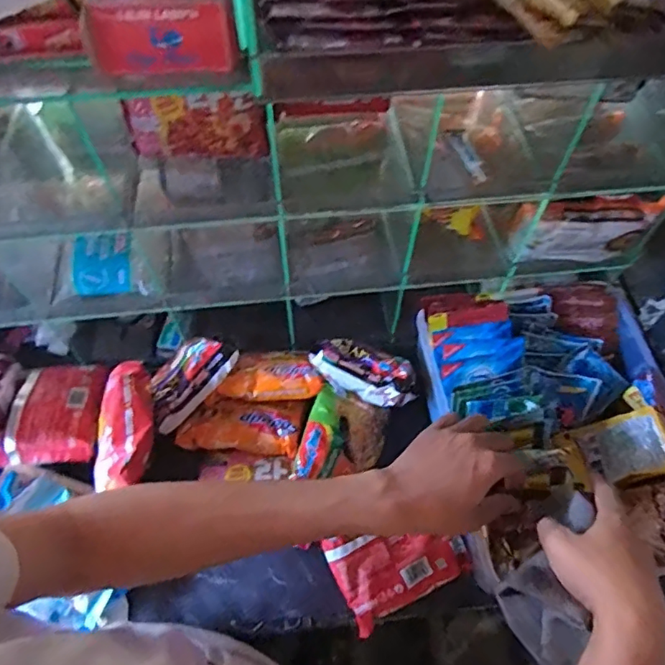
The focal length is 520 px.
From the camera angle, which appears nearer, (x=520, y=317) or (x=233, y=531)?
(x=233, y=531)

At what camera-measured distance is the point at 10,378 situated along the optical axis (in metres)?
0.575

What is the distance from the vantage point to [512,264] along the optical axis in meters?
0.579

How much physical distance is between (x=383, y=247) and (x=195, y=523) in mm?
430

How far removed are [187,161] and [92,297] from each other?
0.588ft

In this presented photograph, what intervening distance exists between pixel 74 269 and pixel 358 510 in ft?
1.336

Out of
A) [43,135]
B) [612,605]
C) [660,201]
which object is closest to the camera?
[612,605]

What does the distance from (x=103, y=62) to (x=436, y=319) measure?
0.390 metres

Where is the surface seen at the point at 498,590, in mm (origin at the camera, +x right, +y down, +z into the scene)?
(138, 214, 423)

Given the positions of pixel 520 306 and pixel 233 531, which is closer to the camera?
pixel 233 531

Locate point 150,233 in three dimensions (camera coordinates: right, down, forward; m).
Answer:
(-0.218, -0.118, 0.627)

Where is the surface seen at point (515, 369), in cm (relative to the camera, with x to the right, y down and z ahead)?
(19.4, 3.9, 54.6)

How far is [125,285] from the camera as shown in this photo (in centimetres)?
57.0

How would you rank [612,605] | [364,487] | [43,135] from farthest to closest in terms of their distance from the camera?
[43,135]
[364,487]
[612,605]

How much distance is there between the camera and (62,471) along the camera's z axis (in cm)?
56.7

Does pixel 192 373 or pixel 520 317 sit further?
pixel 520 317

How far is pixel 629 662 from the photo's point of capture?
31.6 cm

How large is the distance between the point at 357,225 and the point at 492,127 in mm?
192

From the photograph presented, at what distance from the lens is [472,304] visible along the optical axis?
59.7 cm

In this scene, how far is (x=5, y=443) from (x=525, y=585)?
1.698 feet

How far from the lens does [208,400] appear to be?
1.880 ft

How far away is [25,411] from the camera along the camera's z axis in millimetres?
555

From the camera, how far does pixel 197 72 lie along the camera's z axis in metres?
0.367
